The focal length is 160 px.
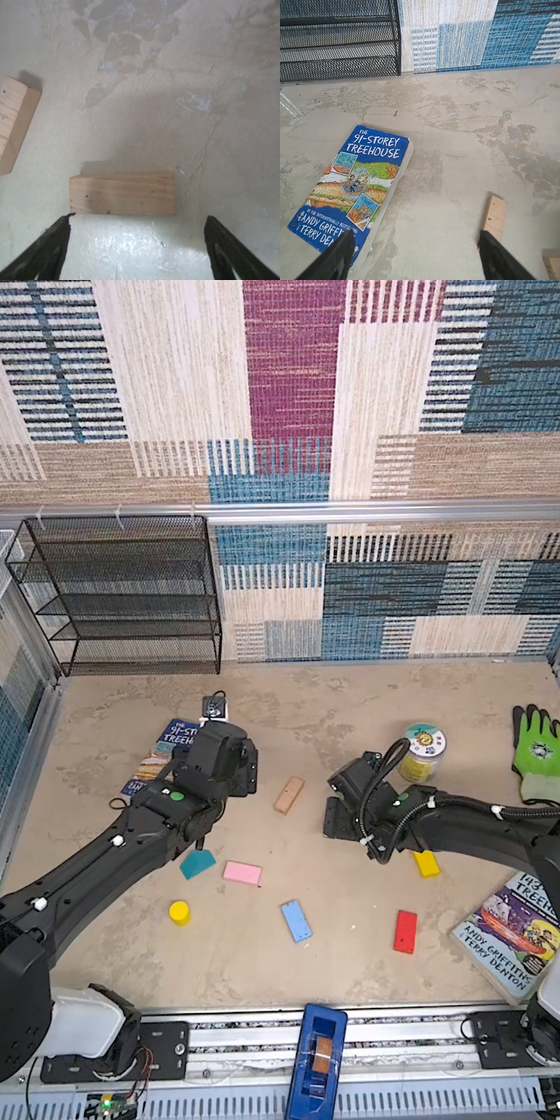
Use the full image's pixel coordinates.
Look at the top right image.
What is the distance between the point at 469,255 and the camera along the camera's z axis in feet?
0.775

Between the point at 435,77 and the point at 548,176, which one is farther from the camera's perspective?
the point at 435,77

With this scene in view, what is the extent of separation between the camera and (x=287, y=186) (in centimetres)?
29.5

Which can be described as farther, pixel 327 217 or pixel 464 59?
pixel 464 59

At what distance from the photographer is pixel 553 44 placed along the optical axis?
0.430 metres

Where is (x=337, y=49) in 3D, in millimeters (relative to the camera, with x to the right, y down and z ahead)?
(-208, -213, 381)

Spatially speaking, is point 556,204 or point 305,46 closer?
point 556,204

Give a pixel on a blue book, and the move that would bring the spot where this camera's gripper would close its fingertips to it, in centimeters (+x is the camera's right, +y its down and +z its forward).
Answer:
(351, 189), offset (-11.1, 2.8, 16.4)

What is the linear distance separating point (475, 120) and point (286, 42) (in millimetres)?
489

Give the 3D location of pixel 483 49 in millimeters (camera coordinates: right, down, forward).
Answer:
(172, -233, 429)

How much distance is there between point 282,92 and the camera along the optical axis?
0.429 m

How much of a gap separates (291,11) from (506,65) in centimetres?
56.1

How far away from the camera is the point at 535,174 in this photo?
0.957 ft

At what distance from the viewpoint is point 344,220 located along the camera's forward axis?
235 mm

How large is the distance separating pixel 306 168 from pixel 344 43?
0.293 metres

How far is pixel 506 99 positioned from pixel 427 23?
0.257m

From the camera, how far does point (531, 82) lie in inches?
16.05

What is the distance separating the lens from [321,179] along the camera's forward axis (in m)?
0.274
